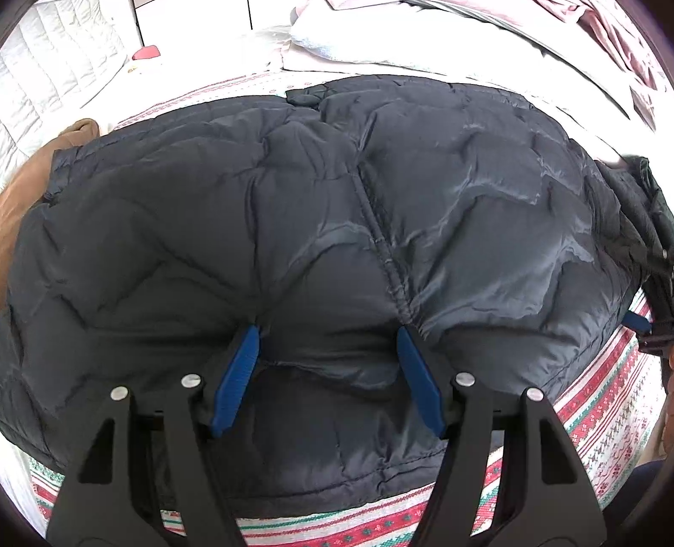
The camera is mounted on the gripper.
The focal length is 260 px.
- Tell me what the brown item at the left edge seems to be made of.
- Soft fabric
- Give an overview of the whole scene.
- A dark padded item is spread over a patterned cloth with red, green and white stripes, with the black fingers of grippers reaching in from the bottom. Pale and pink fabrics lie behind it, and something brown and soft is at the left. Part of another gripper shows at the right edge.
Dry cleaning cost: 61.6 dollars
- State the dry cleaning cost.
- The dry cleaning cost is 61.6 dollars.
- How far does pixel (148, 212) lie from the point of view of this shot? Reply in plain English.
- The distance from the camera to pixel (148, 212) comes out to 12.5 cm.
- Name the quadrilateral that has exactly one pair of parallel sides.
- A trapezoid (trapezium in British English)
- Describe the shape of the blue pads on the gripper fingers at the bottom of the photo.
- The blue pads are narrow, elongated strips.
